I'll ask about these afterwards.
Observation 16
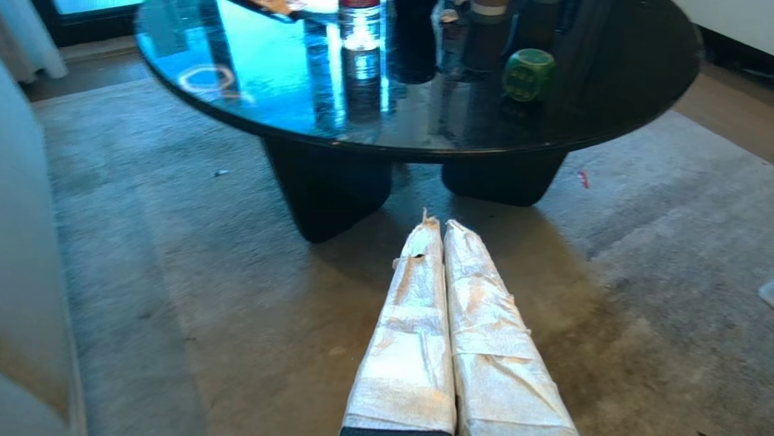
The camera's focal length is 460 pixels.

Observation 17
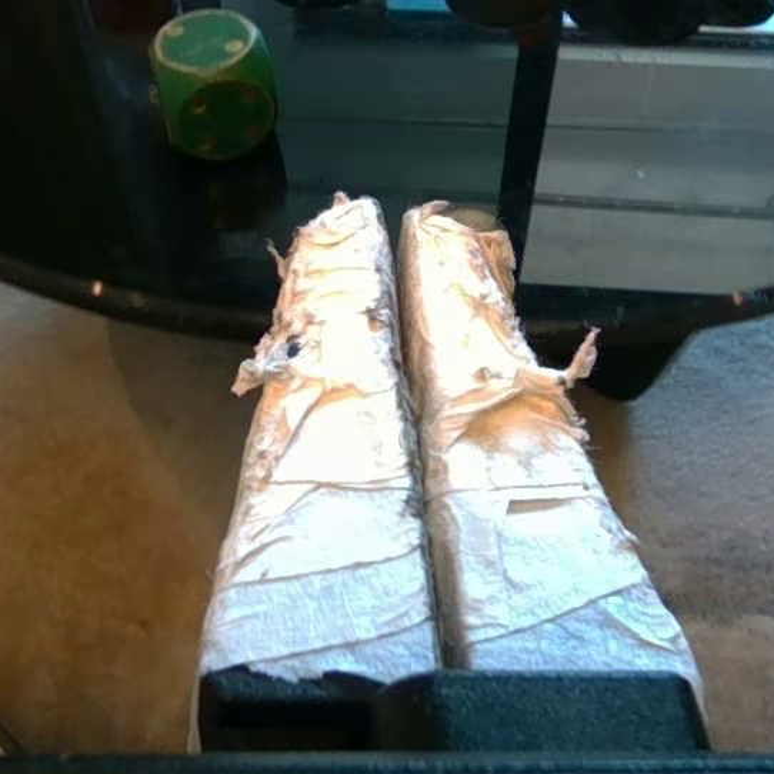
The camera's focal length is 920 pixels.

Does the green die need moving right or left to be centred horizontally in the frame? right
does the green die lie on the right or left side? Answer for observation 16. right
